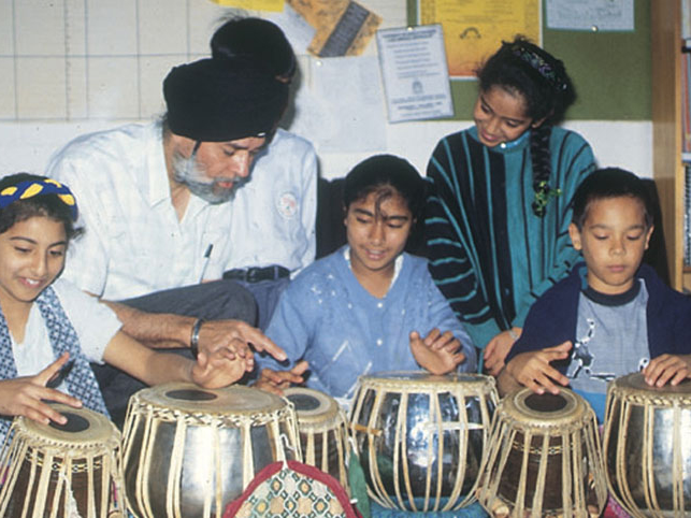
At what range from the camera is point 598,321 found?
2.27 meters

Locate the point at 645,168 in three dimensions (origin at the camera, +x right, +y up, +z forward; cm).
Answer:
(130, 39, 348)

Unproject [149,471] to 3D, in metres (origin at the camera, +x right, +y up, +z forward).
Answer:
(-0.40, -0.44, 1.64)

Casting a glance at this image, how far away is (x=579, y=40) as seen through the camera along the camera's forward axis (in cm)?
341

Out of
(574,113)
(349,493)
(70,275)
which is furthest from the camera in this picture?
(574,113)

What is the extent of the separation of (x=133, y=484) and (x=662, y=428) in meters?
1.20

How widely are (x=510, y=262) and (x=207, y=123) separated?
1123 mm

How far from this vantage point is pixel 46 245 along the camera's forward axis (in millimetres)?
1965

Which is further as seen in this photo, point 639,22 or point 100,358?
point 639,22

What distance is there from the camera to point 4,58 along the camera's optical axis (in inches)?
122

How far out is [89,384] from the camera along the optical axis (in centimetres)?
206

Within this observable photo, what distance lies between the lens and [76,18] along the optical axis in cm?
311

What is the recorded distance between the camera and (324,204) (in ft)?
9.76

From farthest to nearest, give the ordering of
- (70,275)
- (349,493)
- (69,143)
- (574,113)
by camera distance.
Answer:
(574,113) → (69,143) → (70,275) → (349,493)

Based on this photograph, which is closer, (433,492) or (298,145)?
(433,492)

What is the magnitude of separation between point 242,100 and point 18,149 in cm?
118

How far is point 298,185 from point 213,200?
38 cm

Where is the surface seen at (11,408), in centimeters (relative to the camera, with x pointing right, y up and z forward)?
(-68, -31, 162)

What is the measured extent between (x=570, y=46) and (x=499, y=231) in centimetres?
112

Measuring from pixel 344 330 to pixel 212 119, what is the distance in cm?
77

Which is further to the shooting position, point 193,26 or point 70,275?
point 193,26

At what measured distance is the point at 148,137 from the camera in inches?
102

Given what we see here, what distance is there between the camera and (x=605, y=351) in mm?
2247
